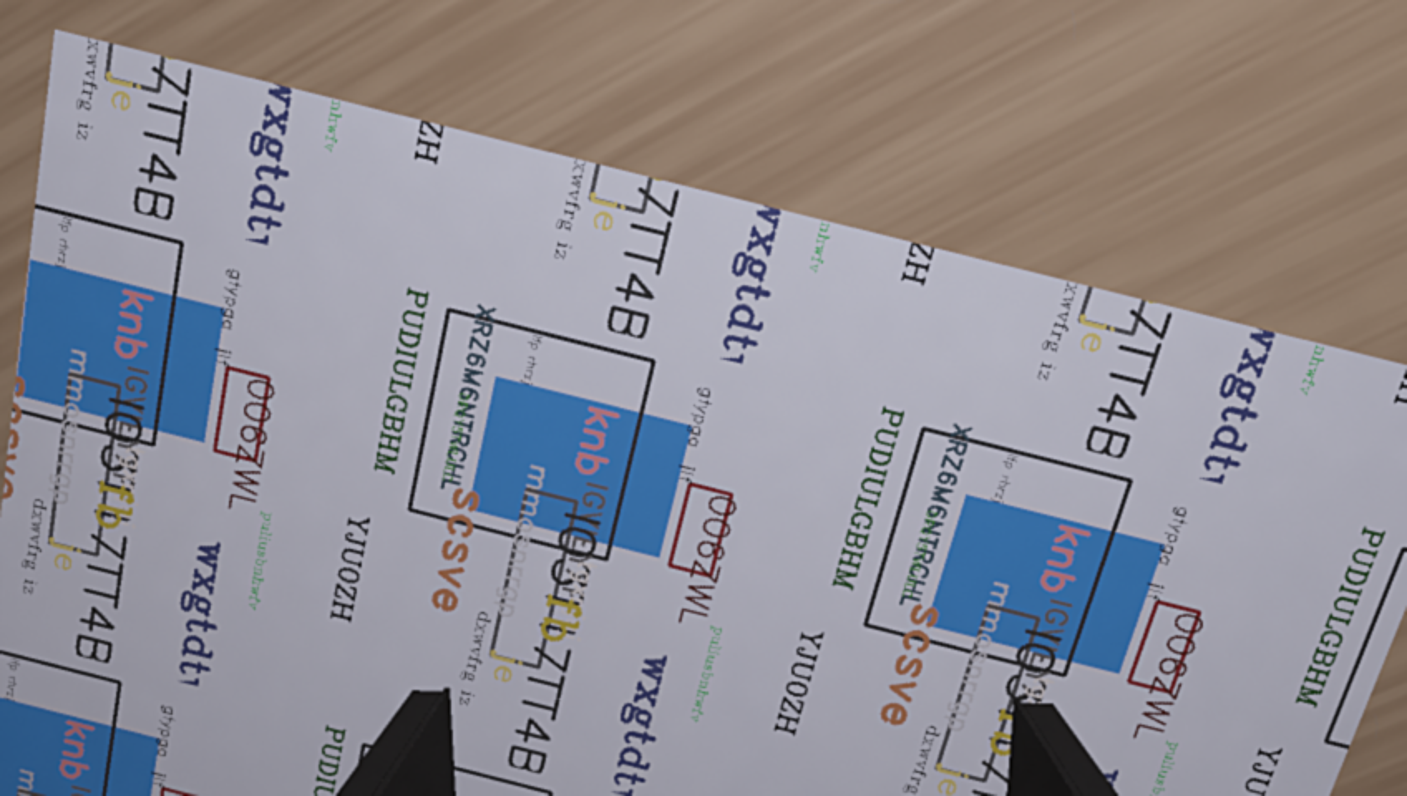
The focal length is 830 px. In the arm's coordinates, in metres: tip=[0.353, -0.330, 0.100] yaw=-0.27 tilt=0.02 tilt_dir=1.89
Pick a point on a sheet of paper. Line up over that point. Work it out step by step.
Sheet of paper: at (637, 481)
Where the gripper would land: (734, 571)
Gap right in the picture ≈ -0.021 m
Gap up in the picture ≈ 0.019 m
Picture right, in the arm's axes = (cos(yaw), sin(yaw)) = (cos(-0.27), sin(-0.27)) = (0.964, -0.267)
Picture up, in the arm's axes = (-sin(yaw), cos(yaw)) = (0.267, 0.964)
Move = gap right × picture right + gap up × picture up = -0.021 × (0.964, -0.267) + 0.019 × (0.267, 0.964) = (-0.015, 0.024) m
New position = tip + move = (0.353, -0.330) + (-0.015, 0.024) = (0.338, -0.306) m
Distance to move = √((-0.015)² + 0.024²) = 0.028 m
Lined up to begin with (within 0.02 m)? 0.028 ≥ 0.02, so no
